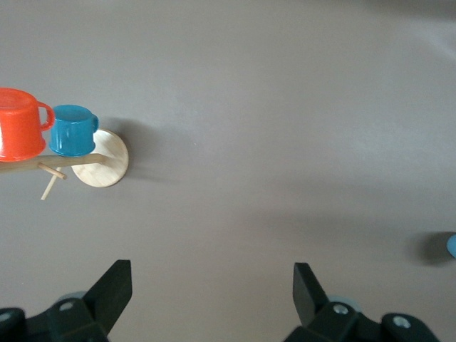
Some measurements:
**Looking at this photo, what's the depth of the red mug at <19, 133>? Use mm. Return JSON.**
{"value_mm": 345}

**Tell me whether the red mug at <19, 133> sits left of the fingers. Return JSON.**
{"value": true}

**In the gripper's own coordinates, how far up or down is the red mug at <19, 133> from its approach axis? Use mm. Return JSON. Positive means up.**
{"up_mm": 97}

